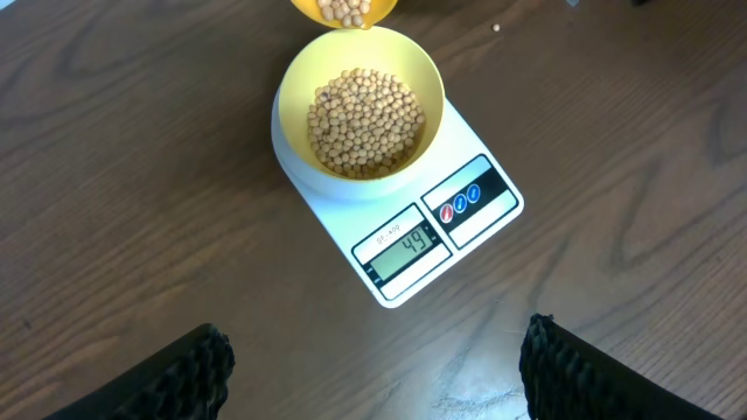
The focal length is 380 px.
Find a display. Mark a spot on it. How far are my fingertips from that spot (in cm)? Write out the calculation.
Where the fingertips would meet: pixel (371, 344), depth ≈ 9.5 cm
Display: pixel (416, 243), depth ≈ 31.7 cm
Forward = object depth - fingertip depth = 31.7 - 9.5 = 22.2 cm
Right of the fingertips ≈ 3.5 cm
Down from the fingertips ≈ -0.7 cm
Straight-line distance = √(forward² + right² + down²) = √(22.2² + 3.5² + (-0.7)²) = 22.5 cm
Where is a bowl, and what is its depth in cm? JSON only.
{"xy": [377, 48], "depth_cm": 29.4}
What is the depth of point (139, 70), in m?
0.37
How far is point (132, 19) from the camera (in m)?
0.38
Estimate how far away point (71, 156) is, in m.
0.36
